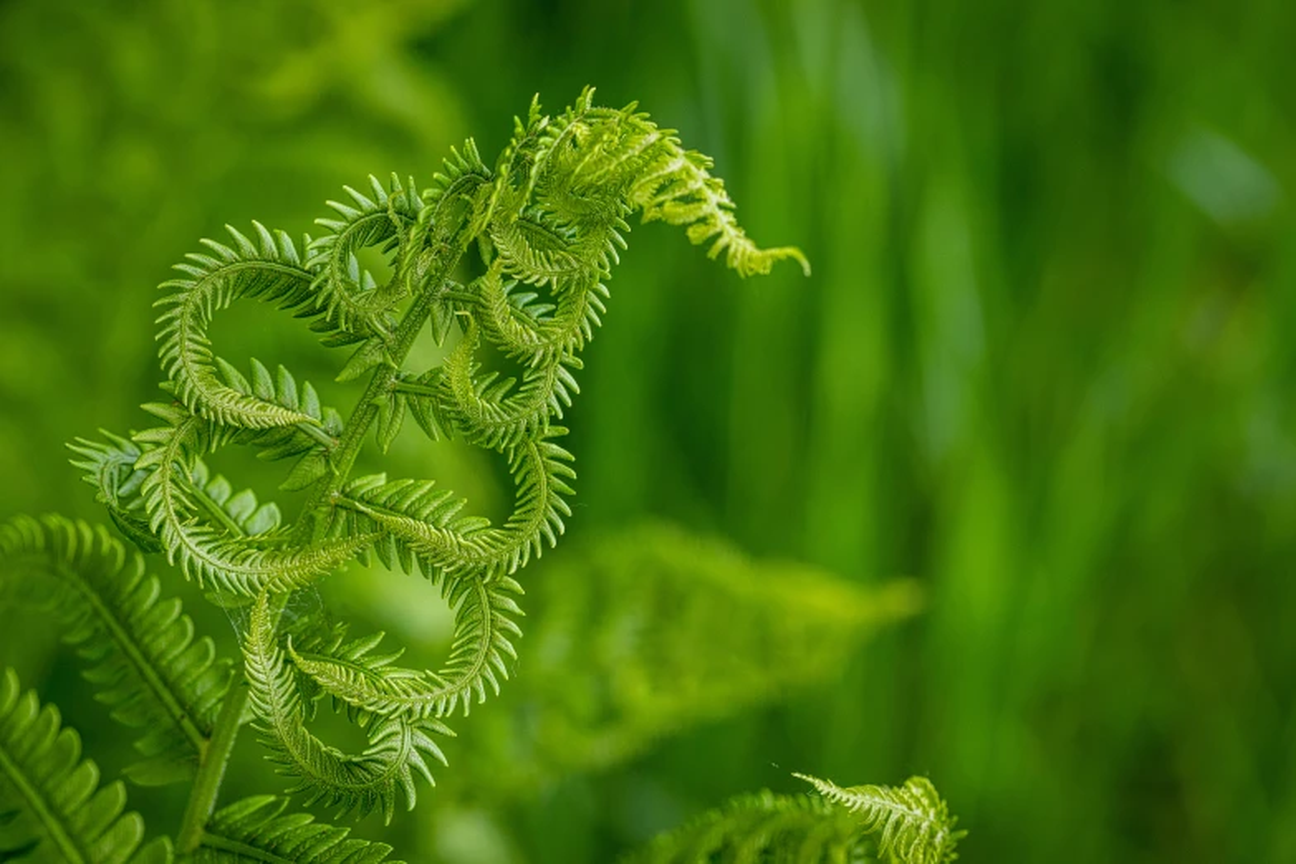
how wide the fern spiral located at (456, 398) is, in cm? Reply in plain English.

The width of the fern spiral located at (456, 398) is 9.0 centimeters.

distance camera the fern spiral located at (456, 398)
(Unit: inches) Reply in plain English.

Looking through the camera, the fern spiral located at (456, 398) is about 15.6 inches away.

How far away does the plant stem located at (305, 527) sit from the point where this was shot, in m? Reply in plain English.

The distance between the lens and the plant stem located at (305, 527) is 0.402 meters.

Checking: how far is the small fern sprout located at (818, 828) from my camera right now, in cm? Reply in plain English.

The small fern sprout located at (818, 828) has a depth from the camera of 42.7 centimeters.

